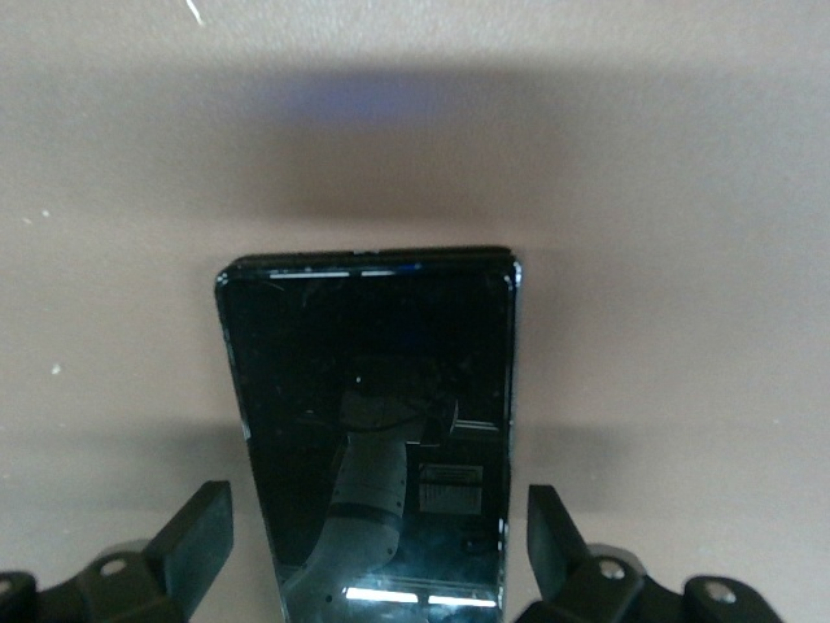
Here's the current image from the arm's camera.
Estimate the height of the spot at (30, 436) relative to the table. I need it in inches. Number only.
0.0
